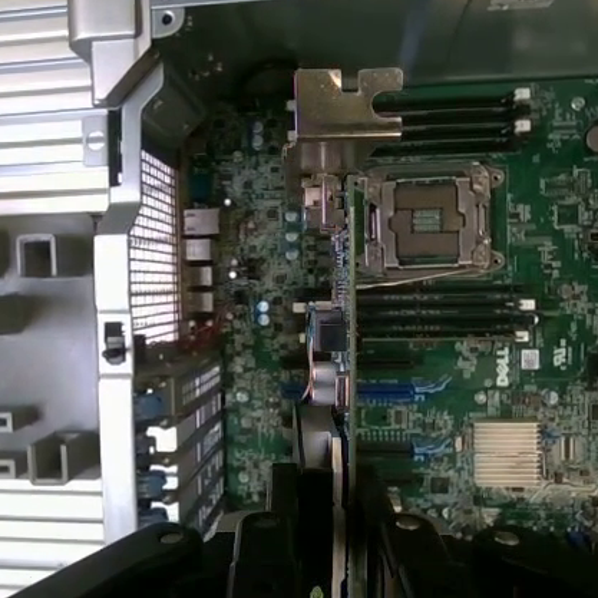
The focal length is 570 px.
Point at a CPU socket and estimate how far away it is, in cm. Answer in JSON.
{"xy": [429, 210], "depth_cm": 37.9}
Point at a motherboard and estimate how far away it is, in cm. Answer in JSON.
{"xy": [489, 253], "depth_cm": 37.6}
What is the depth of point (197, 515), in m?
0.339
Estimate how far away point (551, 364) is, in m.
0.376
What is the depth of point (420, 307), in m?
0.382
